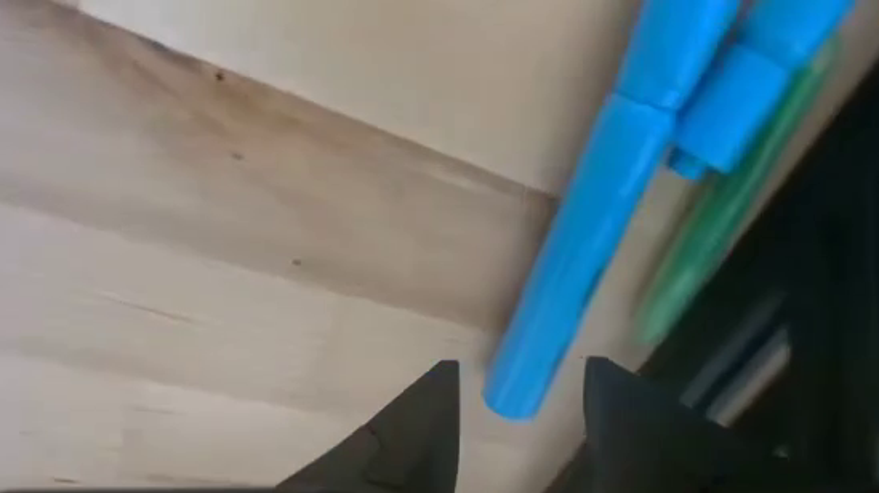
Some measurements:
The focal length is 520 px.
- Is the thin blue plastic marker at (x=681, y=26) left of the robot's gripper in this frame? Return a boolean.
- False
- Direction to move the green marker at (x=730, y=191) so it's aligned with the gripper (right/left, image frame)?
- Left.
- To get to the green marker at (x=730, y=191), does the thin blue plastic marker at (x=681, y=26) need to travel up or down in the frame?
- Down.
